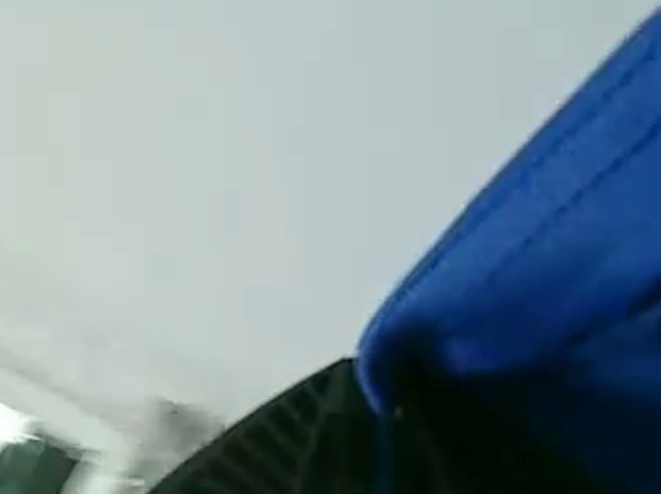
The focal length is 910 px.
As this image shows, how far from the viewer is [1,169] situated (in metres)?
0.585

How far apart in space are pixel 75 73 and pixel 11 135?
0.070 metres

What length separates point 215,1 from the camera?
471 mm

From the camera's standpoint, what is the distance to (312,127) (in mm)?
505

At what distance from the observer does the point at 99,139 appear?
1.803 feet

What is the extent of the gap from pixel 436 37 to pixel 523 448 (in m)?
0.367

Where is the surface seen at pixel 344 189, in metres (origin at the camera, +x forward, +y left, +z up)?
(0.527, -0.008, 0.033)

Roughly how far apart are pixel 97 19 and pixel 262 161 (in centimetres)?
11.5

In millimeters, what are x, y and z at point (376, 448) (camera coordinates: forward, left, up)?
(125, -6, -28)

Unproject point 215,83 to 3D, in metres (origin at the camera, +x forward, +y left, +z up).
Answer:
(0.503, 0.062, 0.090)

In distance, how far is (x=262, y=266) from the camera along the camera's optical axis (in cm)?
58.2

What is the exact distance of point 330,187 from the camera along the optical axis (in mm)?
529

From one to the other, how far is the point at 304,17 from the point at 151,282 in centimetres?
23.3

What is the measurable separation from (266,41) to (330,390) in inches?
14.88

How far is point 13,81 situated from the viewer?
1.761 ft

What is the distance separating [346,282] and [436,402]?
0.452 metres

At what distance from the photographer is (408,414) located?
4.74 inches

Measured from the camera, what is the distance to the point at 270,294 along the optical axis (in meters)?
0.597
